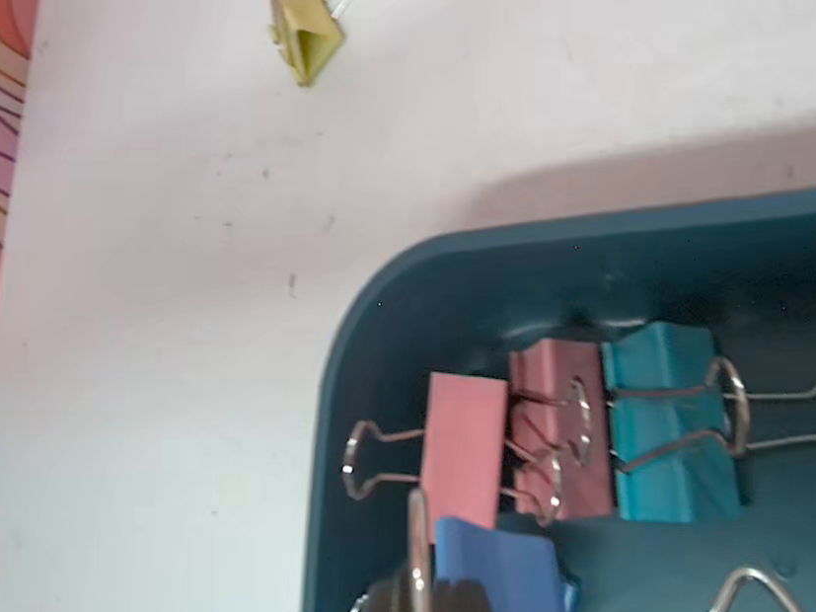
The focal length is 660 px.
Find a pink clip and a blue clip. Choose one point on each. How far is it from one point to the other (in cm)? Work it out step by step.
Pink clip: at (560, 415), depth: about 20.9 cm
Blue clip: at (659, 357), depth: about 19.5 cm
Difference in the image plane: about 3.3 cm
Depth difference = 20.9 - 19.5 = 1.4 cm
Straight-line distance = sqrt(difference in the image plane^2 + depth difference^2) = sqrt(3.3^2 + 1.4^2) = 3.6 cm
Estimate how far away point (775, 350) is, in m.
0.198
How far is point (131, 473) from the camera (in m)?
0.374
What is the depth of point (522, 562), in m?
0.122
